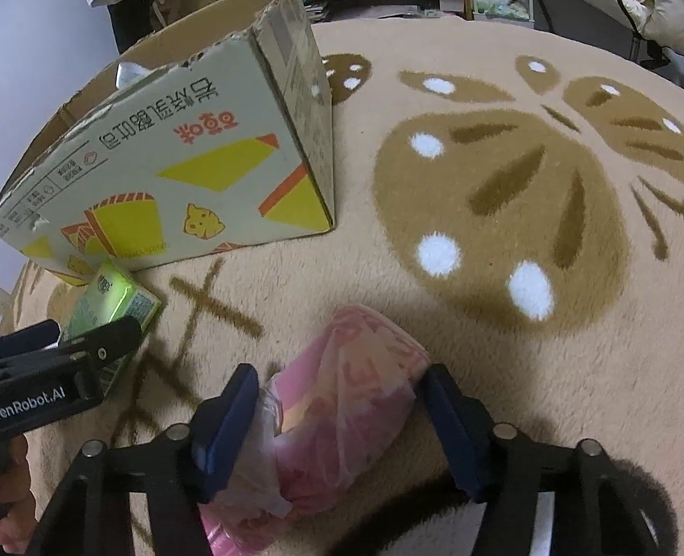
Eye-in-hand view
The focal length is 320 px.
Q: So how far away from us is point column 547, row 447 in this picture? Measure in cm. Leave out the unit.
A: 6.4
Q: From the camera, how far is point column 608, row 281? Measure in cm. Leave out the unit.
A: 11.3
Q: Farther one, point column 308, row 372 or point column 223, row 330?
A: point column 223, row 330
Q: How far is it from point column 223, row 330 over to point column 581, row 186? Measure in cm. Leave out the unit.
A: 21.6
